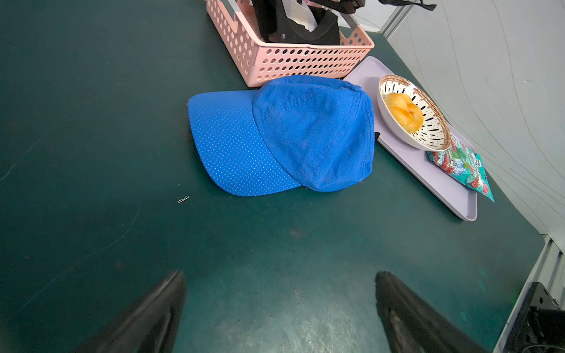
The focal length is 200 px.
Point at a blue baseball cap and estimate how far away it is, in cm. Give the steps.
Position in the image: (279, 137)
Opposite edges: (194, 140), (373, 130)
Apparent size = sqrt((373 - 194)^2 + (140 - 130)^2) = 179 px
Physical size: about 23.1 cm
Depth = focal length * physical size / apparent size = 200 * 23.1 / 179 = 25.8 cm
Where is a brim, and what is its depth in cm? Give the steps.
Position in the image: (244, 169)
Opposite edges: (214, 92), (261, 195)
Apparent size = sqrt((261 - 214)^2 + (195 - 92)^2) = 113 px
Physical size: about 14.7 cm
Depth = focal length * physical size / apparent size = 200 * 14.7 / 113 = 26.0 cm
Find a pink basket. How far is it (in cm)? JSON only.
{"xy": [265, 61], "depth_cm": 30.1}
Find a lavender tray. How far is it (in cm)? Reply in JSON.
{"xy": [458, 196], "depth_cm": 42.2}
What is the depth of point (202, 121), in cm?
23.5
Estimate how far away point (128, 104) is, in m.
0.248
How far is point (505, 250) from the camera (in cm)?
40.9
